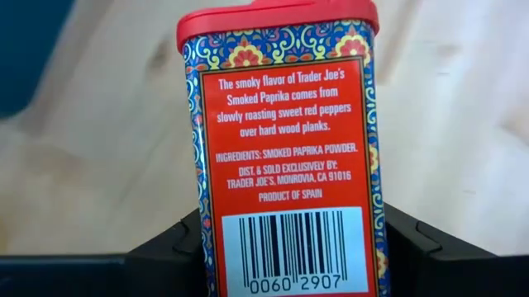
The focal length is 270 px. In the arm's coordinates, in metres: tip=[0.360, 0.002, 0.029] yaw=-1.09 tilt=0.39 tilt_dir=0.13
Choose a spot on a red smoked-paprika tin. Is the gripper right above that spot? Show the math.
Red smoked-paprika tin: pixel (284, 165)
Spot straight below the gripper: (291, 197)
Offset right in the image ≈ -0.012 m
Offset up in the image ≈ 0.015 m
Image right, in the arm's axes = (cos(yaw), sin(yaw)) = (cos(-1.09), sin(-1.09)) = (0.462, -0.887)
Image up, in the arm's axes = (-sin(yaw), cos(yaw)) = (0.887, 0.462)
Move = offset right · image right + offset up · image up = -0.012 · (0.462, -0.887) + 0.015 · (0.887, 0.462) = (0.008, 0.018) m
Goal = tip + move = (0.360, 0.002) + (0.008, 0.018) = (0.368, 0.020) m
Length of the move = √(0.008² + 0.018²) = 0.01970 m
Lined up (within 0.02 m)? 0.01970 < 0.02, so yes
